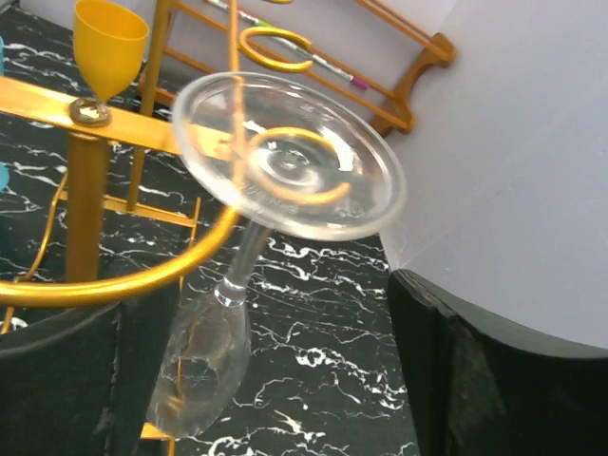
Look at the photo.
Say the depth of the spot at pixel column 428, row 214. Somewhere near 65.0 cm.
Please report the distance between the lens and the rack near column 87, row 199. Roughly 11.6 cm.
distance camera the spot at pixel column 145, row 16 About 70.5 cm from the camera.
